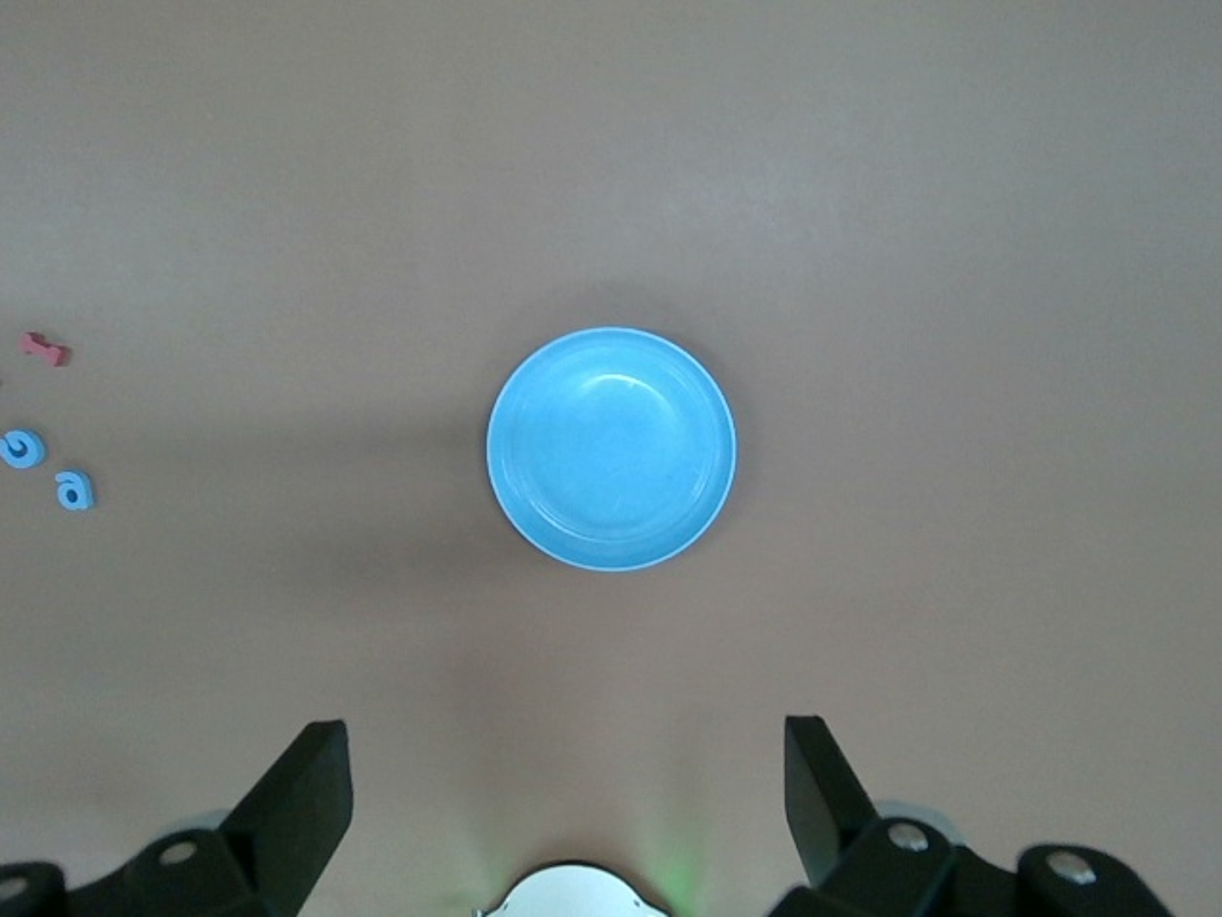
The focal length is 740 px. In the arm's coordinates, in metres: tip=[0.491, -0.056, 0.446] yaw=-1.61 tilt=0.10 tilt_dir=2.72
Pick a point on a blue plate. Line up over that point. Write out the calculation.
Blue plate: at (613, 447)
Spot straight below the gripper: (617, 420)
Error right in the picture: about -0.003 m
Error up in the picture: about -0.023 m
Picture right, in the arm's axes = (cos(yaw), sin(yaw)) = (cos(-1.61), sin(-1.61)) = (-0.039, -0.999)
Picture up, in the arm's axes = (-sin(yaw), cos(yaw)) = (0.999, -0.039)
Move = error right * picture right + error up * picture up = -0.003 * (-0.039, -0.999) + (-0.023) * (0.999, -0.039) = (-0.023, 0.004) m
New position = tip + move = (0.491, -0.056) + (-0.023, 0.004) = (0.468, -0.052) m
Distance to move = sqrt((-0.023)^2 + 0.004^2) = 0.023 m
Lined up already (within 0.02 m)? 0.023 >= 0.02, so no
